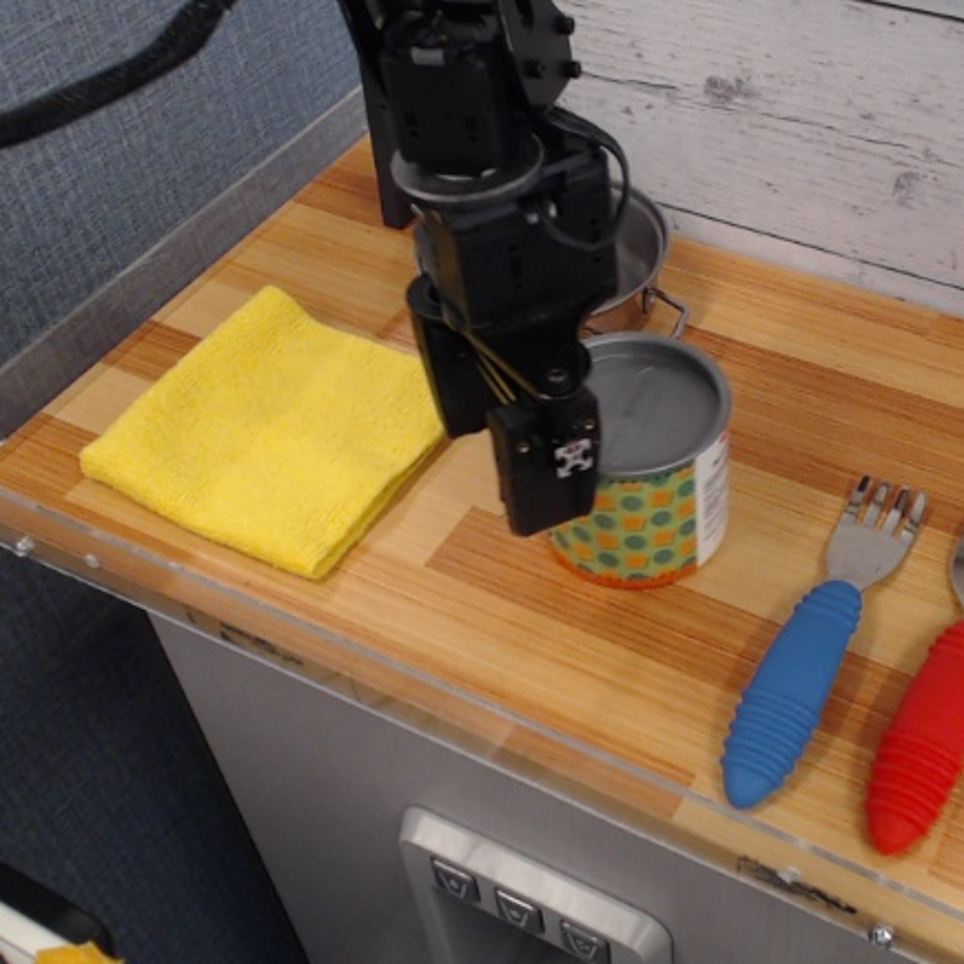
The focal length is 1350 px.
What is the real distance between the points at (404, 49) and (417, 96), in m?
0.012
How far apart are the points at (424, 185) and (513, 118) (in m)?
0.029
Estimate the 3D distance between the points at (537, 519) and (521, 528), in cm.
0.7
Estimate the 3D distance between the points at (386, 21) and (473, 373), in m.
0.122
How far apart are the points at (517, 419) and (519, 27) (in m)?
0.101
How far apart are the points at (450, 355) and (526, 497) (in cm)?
6.7
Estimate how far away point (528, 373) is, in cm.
35.5
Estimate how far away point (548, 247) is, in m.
0.367
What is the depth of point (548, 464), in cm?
37.6
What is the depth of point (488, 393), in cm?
43.9
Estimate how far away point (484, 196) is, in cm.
34.3
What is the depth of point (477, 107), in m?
0.332
